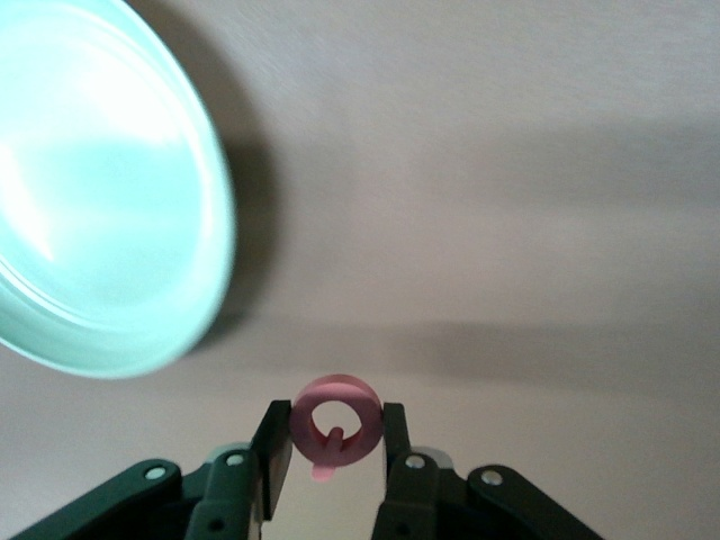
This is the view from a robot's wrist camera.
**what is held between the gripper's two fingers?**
a ring-shaped piece, like a letter q

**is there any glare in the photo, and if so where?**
yes, on the round dish

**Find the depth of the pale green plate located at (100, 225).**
22.7cm

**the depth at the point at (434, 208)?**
19.6cm

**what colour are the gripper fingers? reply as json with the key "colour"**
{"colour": "black"}

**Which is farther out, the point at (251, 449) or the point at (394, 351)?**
the point at (394, 351)

